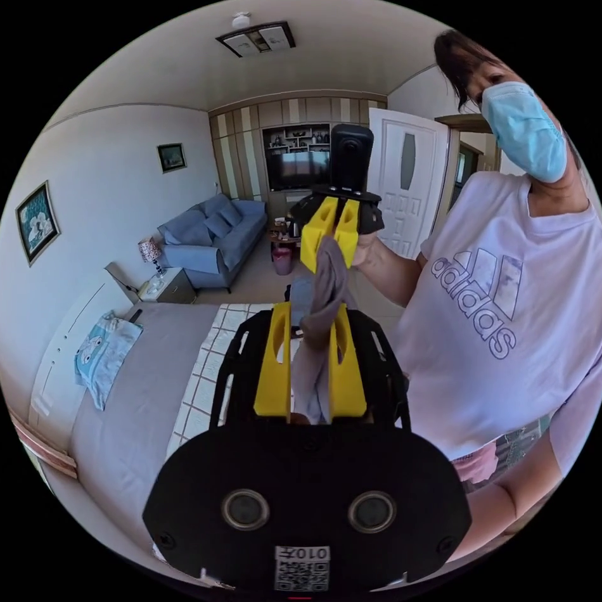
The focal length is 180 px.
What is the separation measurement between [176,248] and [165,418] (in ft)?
9.45

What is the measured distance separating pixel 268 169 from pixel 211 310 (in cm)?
488.4

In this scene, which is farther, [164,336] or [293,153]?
[293,153]

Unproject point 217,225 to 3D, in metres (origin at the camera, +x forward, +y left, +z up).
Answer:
(3.958, 2.108, 1.902)

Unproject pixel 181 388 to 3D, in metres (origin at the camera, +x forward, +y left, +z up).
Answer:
(1.268, 1.078, -0.777)

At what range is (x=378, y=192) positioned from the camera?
2451 mm

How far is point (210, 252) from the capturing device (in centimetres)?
282.0

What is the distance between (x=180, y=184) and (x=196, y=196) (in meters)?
0.65

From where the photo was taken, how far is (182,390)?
125.4cm

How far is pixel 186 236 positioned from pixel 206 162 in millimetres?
2748

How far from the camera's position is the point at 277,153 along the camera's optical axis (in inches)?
166.83

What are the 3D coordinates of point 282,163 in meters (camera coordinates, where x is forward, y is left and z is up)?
(4.408, 0.580, 4.141)

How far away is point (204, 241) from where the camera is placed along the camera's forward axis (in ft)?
11.78

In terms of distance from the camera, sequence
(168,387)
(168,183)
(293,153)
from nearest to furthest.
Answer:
(168,387)
(168,183)
(293,153)

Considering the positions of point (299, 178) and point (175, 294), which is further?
point (299, 178)

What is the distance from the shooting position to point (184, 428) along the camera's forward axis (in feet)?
3.33

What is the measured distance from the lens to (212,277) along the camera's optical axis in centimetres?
319.3

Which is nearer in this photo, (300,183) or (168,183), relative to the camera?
(168,183)

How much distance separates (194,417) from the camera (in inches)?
42.95

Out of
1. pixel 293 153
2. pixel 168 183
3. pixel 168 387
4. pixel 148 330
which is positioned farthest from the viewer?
pixel 293 153

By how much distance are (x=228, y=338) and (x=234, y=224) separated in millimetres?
3912

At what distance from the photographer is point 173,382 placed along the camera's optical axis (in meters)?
1.31

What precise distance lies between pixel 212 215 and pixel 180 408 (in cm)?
437.0
